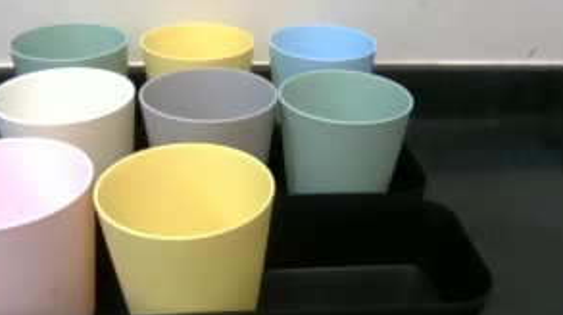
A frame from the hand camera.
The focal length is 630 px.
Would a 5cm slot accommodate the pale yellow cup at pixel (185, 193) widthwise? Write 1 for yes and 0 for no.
0
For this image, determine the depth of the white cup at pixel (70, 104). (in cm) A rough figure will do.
36cm.
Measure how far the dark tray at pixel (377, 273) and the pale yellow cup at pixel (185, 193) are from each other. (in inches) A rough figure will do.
5in.
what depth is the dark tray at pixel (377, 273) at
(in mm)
349mm.
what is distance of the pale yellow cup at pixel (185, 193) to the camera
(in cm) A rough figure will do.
29cm.
